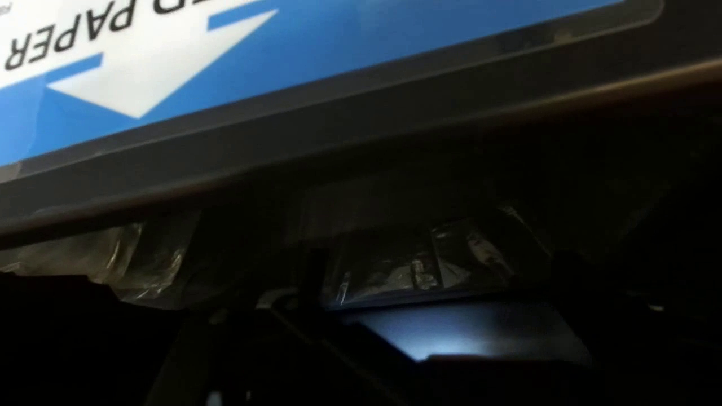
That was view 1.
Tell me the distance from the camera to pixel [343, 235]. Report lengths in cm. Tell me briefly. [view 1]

51.4 centimeters, roughly.

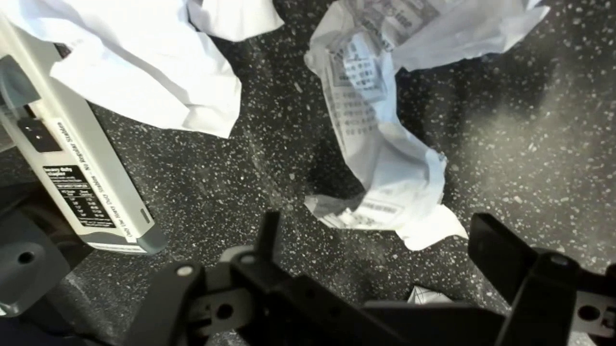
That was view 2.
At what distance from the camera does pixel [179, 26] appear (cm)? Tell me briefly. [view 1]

Somewhere near 14.7 centimeters.

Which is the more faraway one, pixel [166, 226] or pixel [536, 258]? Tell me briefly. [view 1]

Looks like pixel [536, 258].

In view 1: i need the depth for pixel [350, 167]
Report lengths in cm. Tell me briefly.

Depth: 11.8 centimeters.

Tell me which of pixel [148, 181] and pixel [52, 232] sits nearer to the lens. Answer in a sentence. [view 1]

The nearer one is pixel [148, 181].

